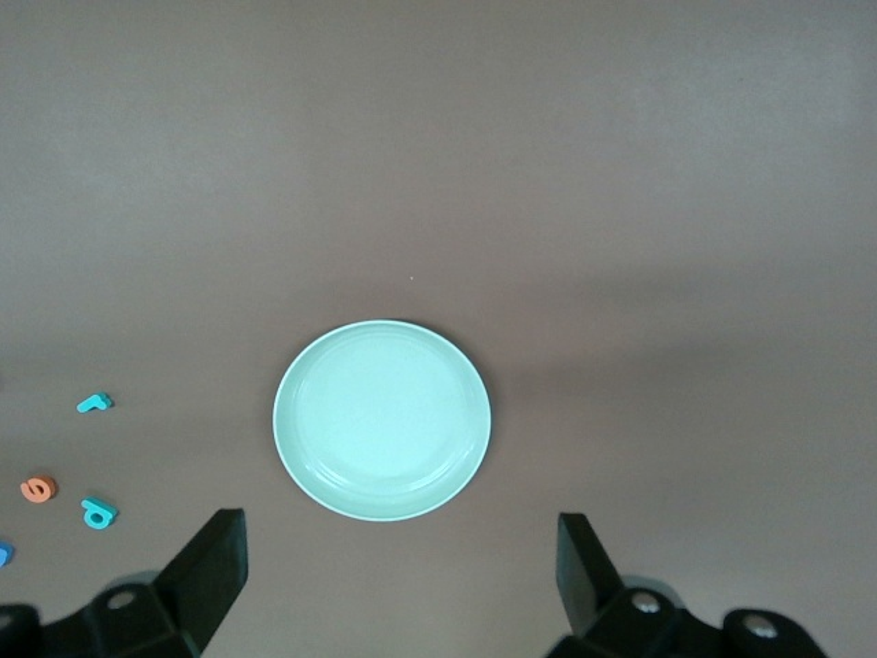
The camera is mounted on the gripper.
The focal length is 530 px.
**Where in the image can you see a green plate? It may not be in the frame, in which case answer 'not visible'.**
(380, 418)

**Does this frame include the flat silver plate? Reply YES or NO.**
NO

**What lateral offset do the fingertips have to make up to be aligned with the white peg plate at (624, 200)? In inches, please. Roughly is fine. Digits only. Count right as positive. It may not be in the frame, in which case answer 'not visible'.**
not visible

